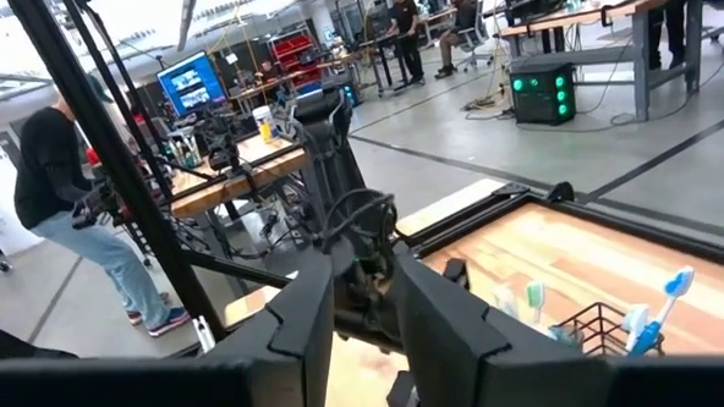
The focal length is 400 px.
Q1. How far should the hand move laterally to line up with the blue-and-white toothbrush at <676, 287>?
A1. 32.1 centimeters to the right

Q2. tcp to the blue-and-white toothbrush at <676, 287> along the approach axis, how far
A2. 23.0 centimeters

